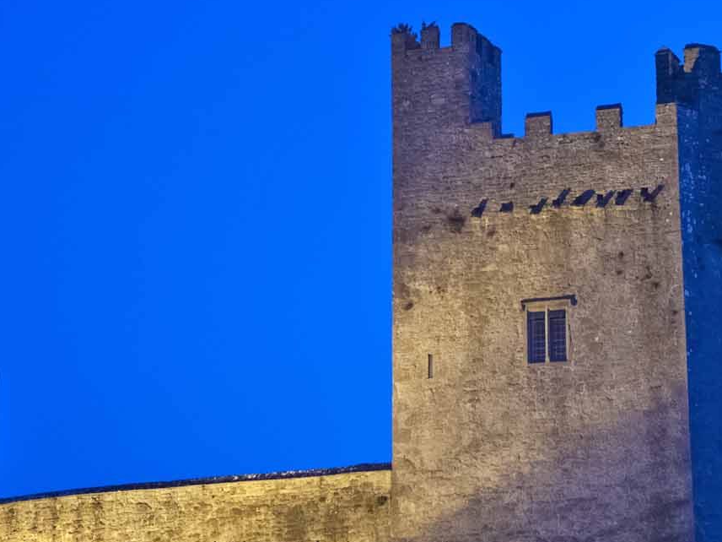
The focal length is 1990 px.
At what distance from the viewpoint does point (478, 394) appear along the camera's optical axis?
31.5 metres

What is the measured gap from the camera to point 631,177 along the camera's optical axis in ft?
102

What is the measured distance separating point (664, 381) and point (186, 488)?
934cm

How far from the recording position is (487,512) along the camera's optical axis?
1224 inches

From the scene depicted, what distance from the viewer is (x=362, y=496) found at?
107 ft

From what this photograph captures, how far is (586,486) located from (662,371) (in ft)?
6.95

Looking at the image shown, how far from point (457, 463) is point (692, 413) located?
399 centimetres

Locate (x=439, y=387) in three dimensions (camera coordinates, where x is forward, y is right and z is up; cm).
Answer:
(3191, 125, -188)

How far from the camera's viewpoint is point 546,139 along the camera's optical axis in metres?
31.8

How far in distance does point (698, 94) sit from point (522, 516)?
7229 millimetres

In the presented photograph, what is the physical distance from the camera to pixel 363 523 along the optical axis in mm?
32473

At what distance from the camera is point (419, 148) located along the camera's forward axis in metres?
32.8

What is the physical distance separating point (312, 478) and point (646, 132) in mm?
8045

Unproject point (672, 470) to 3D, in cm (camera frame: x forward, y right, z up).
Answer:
(2969, 470, -301)

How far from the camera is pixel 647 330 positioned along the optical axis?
99.5ft

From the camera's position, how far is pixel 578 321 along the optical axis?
30.9 metres

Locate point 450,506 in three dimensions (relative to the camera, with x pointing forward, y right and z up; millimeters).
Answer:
(31446, 1424, -3745)

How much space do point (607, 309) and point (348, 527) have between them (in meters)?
5.74
